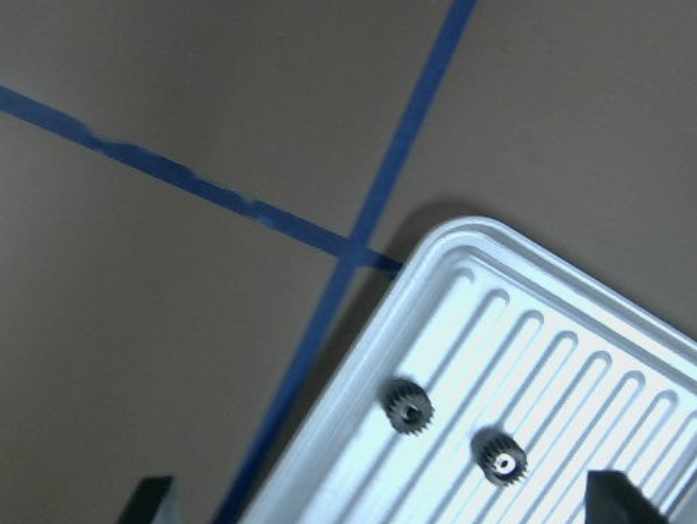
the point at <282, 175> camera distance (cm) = 30.6
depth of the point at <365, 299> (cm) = 31.8
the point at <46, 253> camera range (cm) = 30.4
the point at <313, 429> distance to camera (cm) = 32.4
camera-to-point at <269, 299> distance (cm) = 31.5
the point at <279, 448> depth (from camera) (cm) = 32.8
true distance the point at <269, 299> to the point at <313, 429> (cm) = 6.6
